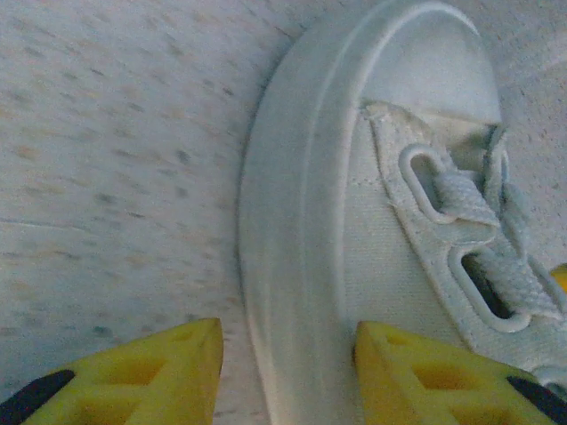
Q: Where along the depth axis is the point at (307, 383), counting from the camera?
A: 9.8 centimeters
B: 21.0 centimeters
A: A
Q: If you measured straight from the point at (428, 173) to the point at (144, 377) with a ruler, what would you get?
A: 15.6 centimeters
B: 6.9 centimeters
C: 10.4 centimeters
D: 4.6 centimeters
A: C
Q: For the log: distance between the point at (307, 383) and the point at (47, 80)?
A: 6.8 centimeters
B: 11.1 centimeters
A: B
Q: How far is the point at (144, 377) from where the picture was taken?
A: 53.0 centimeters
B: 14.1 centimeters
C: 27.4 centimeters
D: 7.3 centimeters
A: D
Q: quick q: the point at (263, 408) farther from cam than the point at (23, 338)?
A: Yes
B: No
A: A
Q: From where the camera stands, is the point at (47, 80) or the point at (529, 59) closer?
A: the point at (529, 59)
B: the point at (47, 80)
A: B
